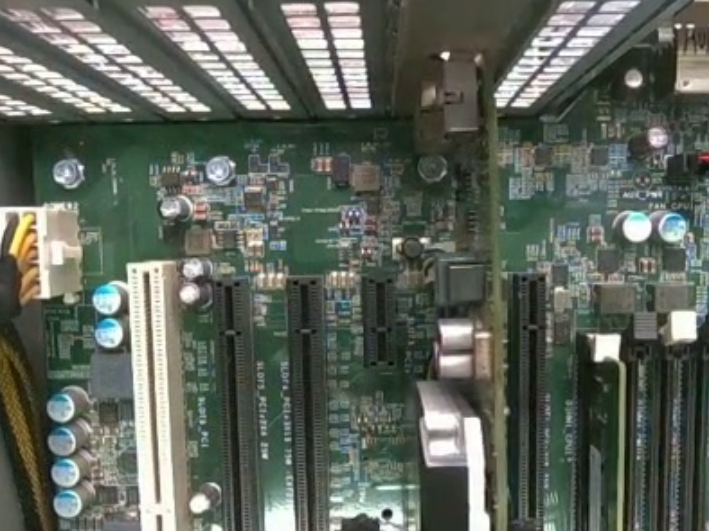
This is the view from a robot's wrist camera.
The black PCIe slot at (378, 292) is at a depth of 7.6 in.
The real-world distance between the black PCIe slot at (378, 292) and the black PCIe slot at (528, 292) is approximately 1.6 in.
